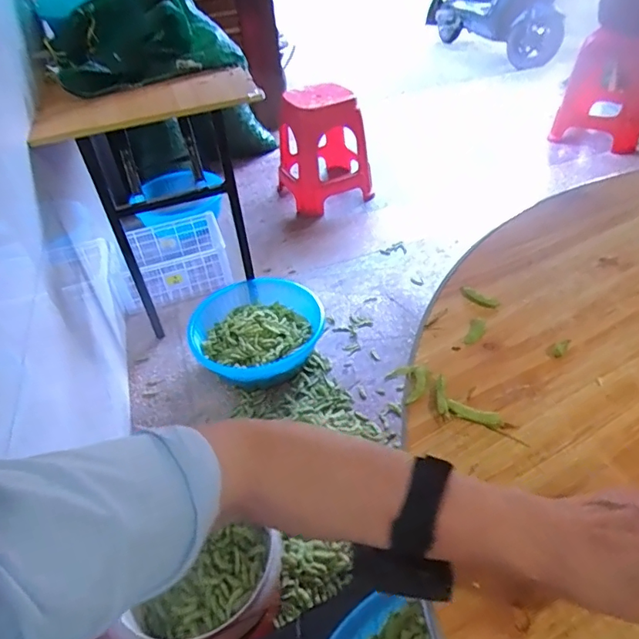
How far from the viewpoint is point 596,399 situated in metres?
0.506

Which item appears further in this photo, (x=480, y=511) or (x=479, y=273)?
(x=479, y=273)

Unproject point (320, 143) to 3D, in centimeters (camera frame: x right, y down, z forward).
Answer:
(0.2, -81.0, 228.0)

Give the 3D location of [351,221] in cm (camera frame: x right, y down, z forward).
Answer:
(14.2, -44.5, 225.9)

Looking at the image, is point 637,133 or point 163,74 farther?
point 637,133

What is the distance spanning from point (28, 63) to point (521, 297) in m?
1.904

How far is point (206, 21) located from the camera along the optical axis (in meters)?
1.463

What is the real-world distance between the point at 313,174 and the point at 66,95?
1197mm

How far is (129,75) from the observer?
5.066ft

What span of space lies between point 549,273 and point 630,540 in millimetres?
428

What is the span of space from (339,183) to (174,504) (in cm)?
209.2

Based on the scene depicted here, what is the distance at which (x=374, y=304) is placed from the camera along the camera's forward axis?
1.805m

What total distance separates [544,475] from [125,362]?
67.94 inches

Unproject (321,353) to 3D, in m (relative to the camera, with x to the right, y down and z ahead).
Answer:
(0.004, 0.110, 1.625)

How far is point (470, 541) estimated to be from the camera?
328mm

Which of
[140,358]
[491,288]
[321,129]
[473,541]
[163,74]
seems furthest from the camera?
[321,129]

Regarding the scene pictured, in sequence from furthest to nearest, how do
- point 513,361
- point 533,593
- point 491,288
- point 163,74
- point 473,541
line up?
point 163,74 → point 491,288 → point 513,361 → point 533,593 → point 473,541

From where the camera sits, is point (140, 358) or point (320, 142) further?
point (320, 142)

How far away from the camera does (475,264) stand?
68.5cm

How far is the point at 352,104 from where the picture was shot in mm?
2031

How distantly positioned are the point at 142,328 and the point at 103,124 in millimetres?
773

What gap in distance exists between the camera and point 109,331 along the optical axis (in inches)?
71.66

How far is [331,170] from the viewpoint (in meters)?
2.472
